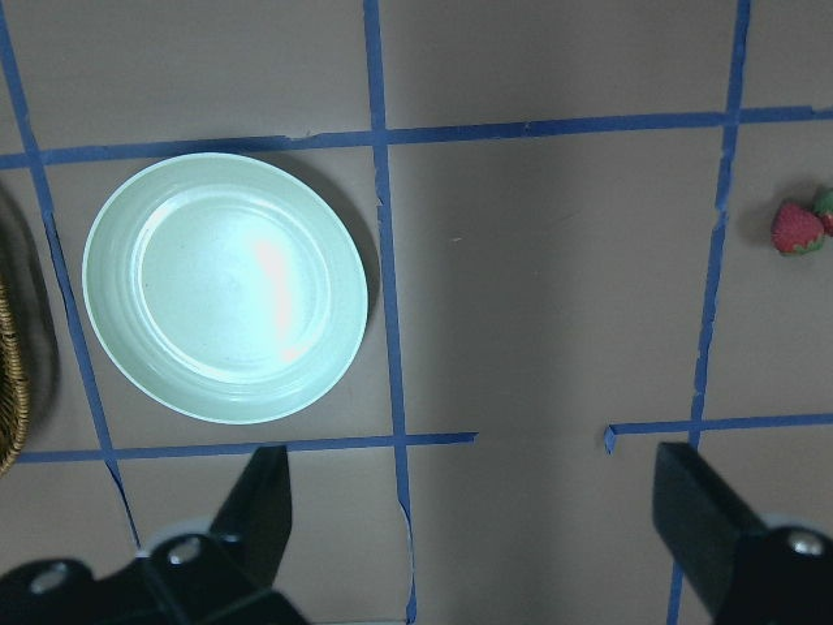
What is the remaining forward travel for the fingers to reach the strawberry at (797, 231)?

27.0 cm

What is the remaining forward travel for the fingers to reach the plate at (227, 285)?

28.3 cm

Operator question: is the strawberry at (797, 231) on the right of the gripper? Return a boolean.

True

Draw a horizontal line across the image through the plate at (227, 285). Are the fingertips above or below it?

Below

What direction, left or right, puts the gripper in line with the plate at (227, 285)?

Left

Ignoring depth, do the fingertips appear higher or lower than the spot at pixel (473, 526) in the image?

Higher

